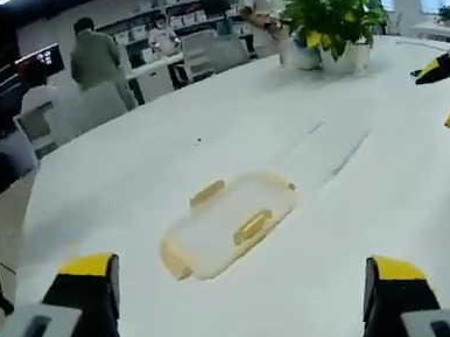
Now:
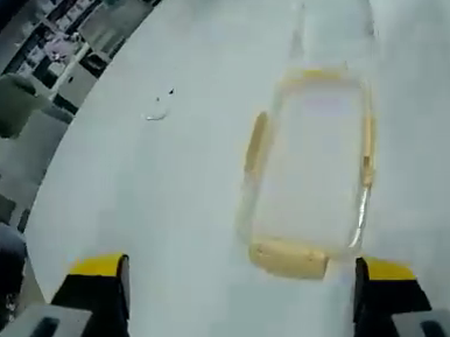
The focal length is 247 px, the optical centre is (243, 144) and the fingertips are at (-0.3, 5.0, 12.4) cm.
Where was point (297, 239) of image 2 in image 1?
[188, 254]
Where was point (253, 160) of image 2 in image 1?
[197, 201]
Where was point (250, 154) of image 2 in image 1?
[196, 198]
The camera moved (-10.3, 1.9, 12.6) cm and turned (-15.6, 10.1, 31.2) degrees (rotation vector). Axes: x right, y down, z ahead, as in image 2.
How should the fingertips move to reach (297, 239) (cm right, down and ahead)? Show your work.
Match in image 1: (188, 254)
Lens distortion: large, but it has little effect on this depth
Corrected for the turn = (188, 254) rotated by (15.6, -10.1, -31.2) degrees = (195, 208)
Shift in x = 195 - 297 = -102 px
Pixels from centre = 195 - 243 = -48 px
Depth = (focal length * move right - pixels from centre * move ahead) / shift = (247 * (-10.3) - (-48) * 12.6) / (-102) = (-2544.1 - (-604.8)) / (-102) = -1939.3 / (-102) = 19.0 cm
Right of the camera ≈ 4.4 cm
Down from the camera ≈ 7.9 cm
Offset = (right, down, depth) - fingertips = (4.4, 7.9, 19.0) - (-0.3, 5.0, 12.4) = (4.7, 2.9, 6.6) cm
Between the fingers? no
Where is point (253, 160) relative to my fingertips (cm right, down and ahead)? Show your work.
Match in image 1: (197, 201)
Lens distortion: small
Corrected for the turn = (197, 201) rotated by (15.6, -10.1, -31.2) degrees = (174, 164)
Shift in x = 174 - 253 = -79 px
Pixels from centre = 174 - 243 = -69 px
Depth = (focal length * move right - pixels from centre * move ahead) / shift = (247 * (-10.3) - (-69) * 12.6) / (-79) = (-2544.1 - (-869.4)) / (-79) = -1674.7 / (-79) = 21.2 cm
Right of the camera = (x - centre x) * depth / focal length = (253 - 243) * 21.2 / 247 = 0.9 cm
Down from the camera = (y - centre y) * depth / focal length = (160 - 144) * 21.2 / 247 = 1.4 cm
Offset = (right, down, depth) - fingertips = (0.9, 1.4, 21.2) - (-0.3, 5.0, 12.4) = (1.2, -3.6, 8.8) cm
Between the fingers? no
